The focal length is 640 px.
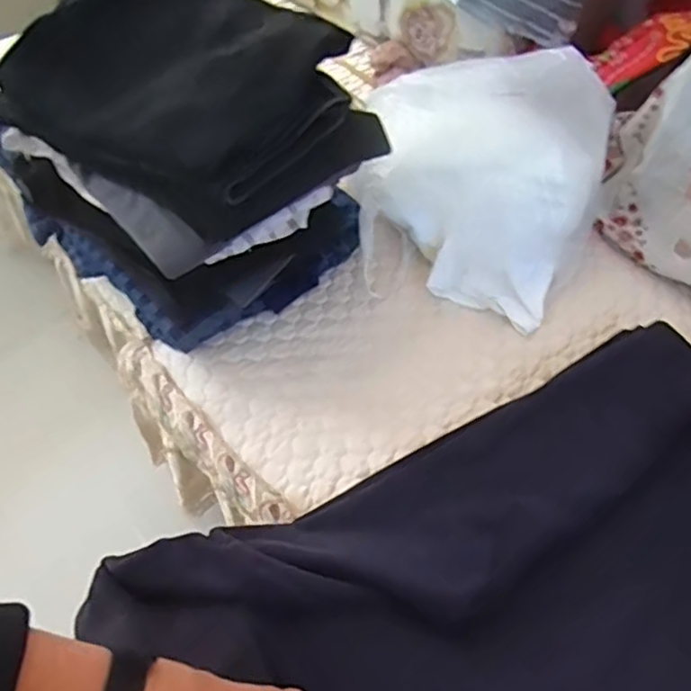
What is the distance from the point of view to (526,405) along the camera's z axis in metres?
0.66

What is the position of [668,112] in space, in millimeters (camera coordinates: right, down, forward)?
(370, -267, 739)

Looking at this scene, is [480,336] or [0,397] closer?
[480,336]

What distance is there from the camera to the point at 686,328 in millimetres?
743

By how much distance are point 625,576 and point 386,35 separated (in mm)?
823

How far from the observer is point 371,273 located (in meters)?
0.78

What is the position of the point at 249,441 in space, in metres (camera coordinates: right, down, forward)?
(-0.099, 0.099, 0.665)

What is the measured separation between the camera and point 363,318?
75.8cm

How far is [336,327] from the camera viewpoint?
74.9cm

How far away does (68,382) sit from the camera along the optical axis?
4.542 ft

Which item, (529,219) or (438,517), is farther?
(529,219)

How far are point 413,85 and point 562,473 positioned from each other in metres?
0.48

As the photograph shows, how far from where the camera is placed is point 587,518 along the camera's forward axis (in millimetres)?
599

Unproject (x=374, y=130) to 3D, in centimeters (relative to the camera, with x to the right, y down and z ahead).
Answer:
(2.9, -21.1, 63.0)

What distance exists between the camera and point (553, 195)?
0.71 meters

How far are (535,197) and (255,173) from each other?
1.080 ft

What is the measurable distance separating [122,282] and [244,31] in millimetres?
296

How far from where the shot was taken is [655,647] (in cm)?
52.4

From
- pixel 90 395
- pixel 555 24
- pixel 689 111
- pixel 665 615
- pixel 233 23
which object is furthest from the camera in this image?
pixel 90 395

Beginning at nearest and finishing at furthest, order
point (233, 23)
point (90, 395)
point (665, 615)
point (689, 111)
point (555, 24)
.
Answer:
1. point (665, 615)
2. point (233, 23)
3. point (689, 111)
4. point (555, 24)
5. point (90, 395)

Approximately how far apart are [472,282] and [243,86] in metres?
0.34

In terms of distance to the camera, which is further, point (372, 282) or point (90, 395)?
point (90, 395)

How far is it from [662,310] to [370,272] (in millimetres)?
348
